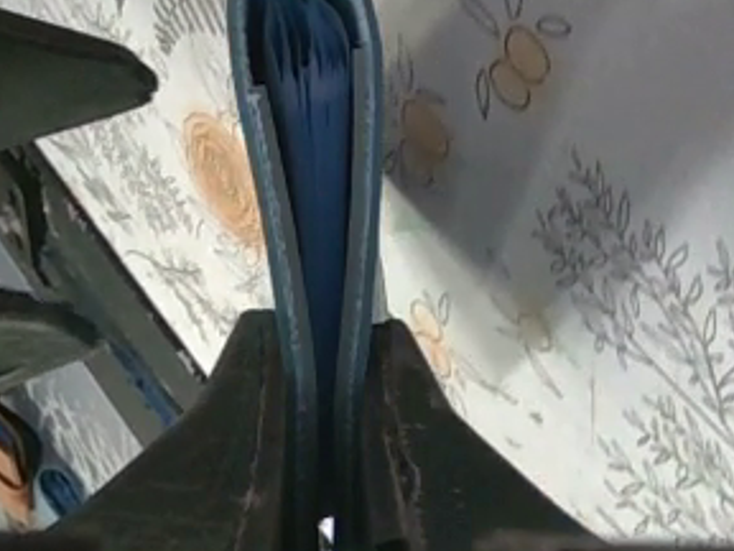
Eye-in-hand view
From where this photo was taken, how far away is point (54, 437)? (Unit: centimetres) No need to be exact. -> I'd say 70 centimetres.
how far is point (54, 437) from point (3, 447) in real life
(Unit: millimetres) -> Straight line: 48 millimetres.
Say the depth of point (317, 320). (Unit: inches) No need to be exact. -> Estimated at 5 inches.
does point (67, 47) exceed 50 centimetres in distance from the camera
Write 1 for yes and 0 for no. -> 0
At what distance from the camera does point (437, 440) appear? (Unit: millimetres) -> Somewhere near 96 millimetres.
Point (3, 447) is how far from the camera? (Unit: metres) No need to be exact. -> Looks like 0.72 metres.
